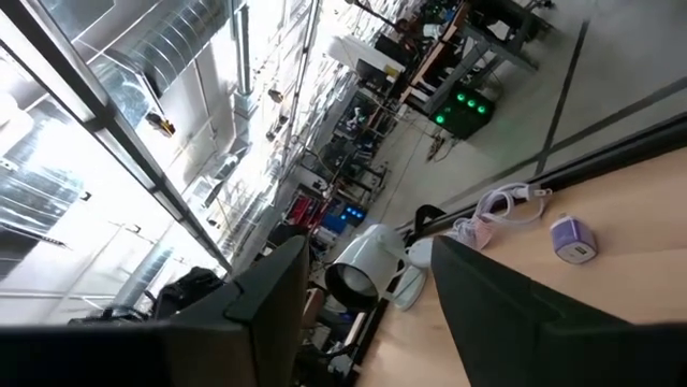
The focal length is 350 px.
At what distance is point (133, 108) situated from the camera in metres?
2.786

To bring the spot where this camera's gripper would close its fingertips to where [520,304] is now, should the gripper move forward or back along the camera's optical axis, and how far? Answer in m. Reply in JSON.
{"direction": "back", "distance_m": 0.045}

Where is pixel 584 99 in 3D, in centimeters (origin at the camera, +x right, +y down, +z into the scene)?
(151.9, -57.5, 216.7)

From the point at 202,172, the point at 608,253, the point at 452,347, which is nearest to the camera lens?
the point at 608,253

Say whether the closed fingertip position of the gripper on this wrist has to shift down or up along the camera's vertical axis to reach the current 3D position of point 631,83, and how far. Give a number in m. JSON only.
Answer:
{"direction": "up", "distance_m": 0.590}

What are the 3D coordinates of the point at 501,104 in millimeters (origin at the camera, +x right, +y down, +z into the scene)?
(1576, -853, 3428)

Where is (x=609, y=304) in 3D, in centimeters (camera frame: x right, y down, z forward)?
(22.0, 9.3, 28.4)

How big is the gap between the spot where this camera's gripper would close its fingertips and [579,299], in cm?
30.1

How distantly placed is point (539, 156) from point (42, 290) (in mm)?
4432

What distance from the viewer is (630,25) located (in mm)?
2137

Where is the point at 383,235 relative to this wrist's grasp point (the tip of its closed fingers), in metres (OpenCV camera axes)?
(0.069, 0.067, 0.561)

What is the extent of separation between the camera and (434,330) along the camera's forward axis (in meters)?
0.524

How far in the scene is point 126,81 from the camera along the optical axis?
2.649 m

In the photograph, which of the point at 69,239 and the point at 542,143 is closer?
the point at 542,143

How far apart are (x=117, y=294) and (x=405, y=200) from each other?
3985mm

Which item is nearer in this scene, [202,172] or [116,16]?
[116,16]

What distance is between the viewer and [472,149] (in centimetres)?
351.8

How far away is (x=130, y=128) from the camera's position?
2318 millimetres

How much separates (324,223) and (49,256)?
3.622 meters

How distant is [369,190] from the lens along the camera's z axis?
6058 millimetres

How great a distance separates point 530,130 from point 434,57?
1220 millimetres

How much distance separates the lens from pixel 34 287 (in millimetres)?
3187

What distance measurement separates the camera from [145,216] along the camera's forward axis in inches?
174.14

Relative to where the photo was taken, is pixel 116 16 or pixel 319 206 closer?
pixel 116 16

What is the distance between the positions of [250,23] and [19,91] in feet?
8.210

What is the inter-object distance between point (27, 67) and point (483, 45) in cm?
328.8

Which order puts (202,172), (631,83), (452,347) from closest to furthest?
(452,347) → (631,83) → (202,172)
